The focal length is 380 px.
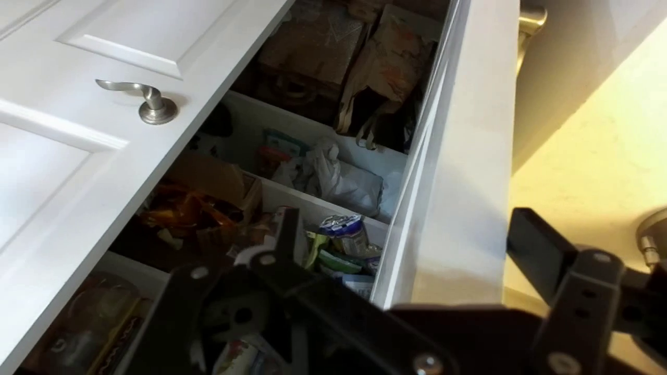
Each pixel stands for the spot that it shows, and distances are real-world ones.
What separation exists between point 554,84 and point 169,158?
2.114ft

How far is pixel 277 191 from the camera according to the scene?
1.09 meters

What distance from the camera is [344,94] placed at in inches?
47.69

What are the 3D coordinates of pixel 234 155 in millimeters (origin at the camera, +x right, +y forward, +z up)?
(-387, 1464, 126)

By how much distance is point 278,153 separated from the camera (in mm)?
1436

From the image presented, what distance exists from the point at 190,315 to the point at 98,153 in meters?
0.66

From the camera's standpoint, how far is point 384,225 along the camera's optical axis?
3.624ft

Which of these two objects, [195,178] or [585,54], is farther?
[195,178]

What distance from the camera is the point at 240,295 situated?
11.1 cm

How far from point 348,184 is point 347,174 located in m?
0.04

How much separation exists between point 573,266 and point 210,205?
0.95 m

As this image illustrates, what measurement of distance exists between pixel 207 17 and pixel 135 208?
20.69 inches

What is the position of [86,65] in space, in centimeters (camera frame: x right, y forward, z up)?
(-49.4, 75.9, 24.4)

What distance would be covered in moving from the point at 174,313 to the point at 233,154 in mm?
1427

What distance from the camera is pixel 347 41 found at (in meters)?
1.42

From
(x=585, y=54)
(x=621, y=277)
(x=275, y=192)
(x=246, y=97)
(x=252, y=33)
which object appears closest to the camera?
(x=621, y=277)

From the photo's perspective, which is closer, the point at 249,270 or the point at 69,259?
the point at 249,270

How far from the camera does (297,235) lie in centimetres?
13.2

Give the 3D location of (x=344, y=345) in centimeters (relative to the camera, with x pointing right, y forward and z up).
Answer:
(0.2, 8.0, -3.3)

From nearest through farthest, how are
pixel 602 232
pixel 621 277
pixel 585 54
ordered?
pixel 621 277 → pixel 585 54 → pixel 602 232

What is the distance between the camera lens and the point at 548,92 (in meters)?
0.61

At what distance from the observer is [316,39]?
1.42 m

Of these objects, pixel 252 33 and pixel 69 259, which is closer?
pixel 69 259
